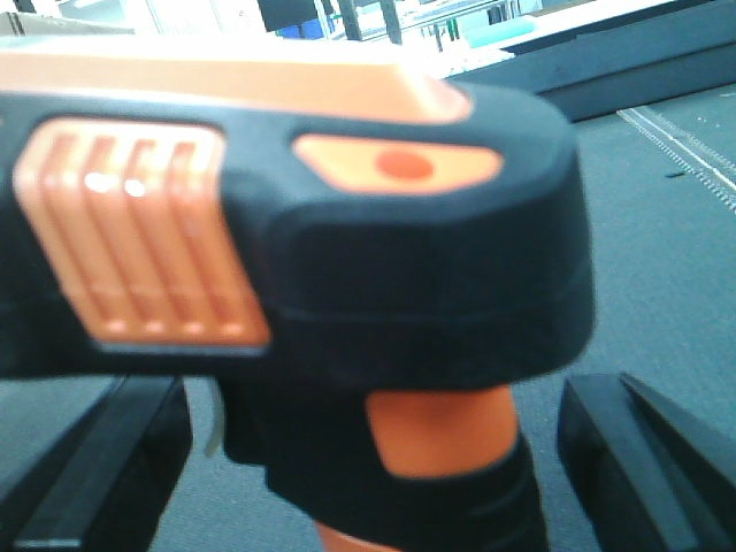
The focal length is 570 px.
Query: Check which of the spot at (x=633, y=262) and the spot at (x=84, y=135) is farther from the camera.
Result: the spot at (x=633, y=262)
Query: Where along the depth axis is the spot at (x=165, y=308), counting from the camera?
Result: 6.5cm
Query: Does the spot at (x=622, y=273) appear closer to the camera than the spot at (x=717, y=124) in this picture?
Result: yes
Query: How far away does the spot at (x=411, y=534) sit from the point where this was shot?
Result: 9.8cm
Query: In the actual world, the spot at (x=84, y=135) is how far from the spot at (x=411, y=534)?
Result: 8.0cm
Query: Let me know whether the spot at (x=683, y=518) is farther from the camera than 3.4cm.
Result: yes
